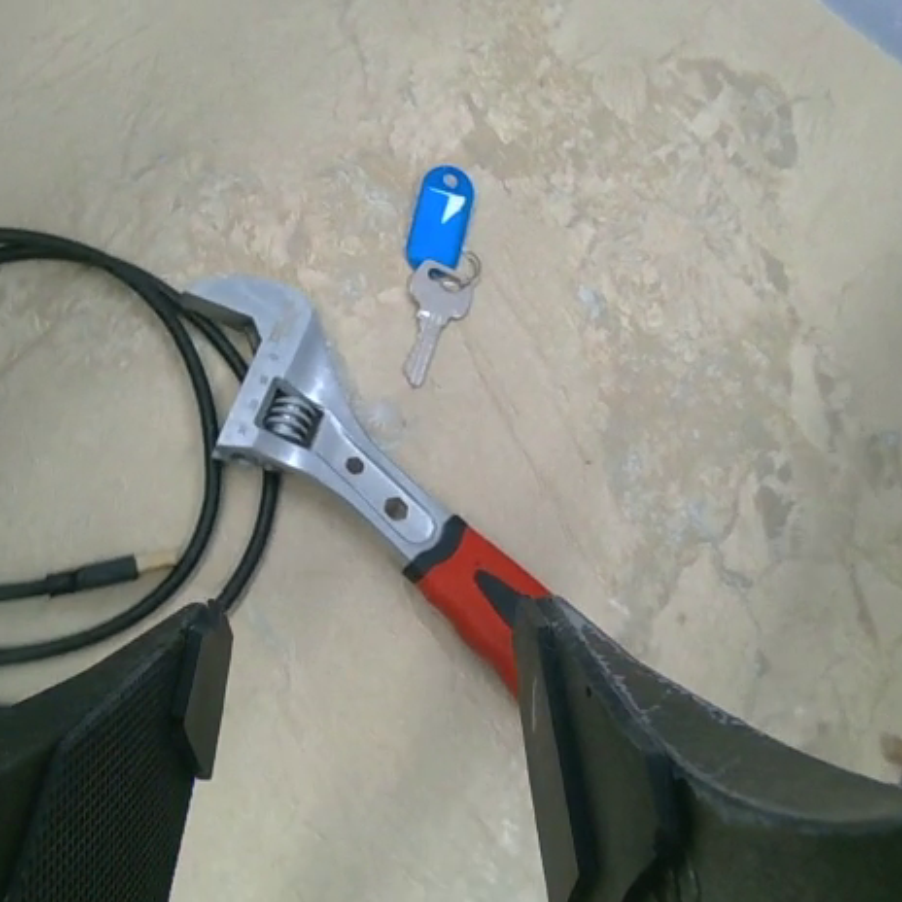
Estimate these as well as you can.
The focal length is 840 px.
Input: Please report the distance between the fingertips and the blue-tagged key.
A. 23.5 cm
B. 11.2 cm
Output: A. 23.5 cm
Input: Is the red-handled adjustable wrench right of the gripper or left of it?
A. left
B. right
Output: A. left
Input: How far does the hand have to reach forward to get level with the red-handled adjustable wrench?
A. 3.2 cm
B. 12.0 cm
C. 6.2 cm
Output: B. 12.0 cm
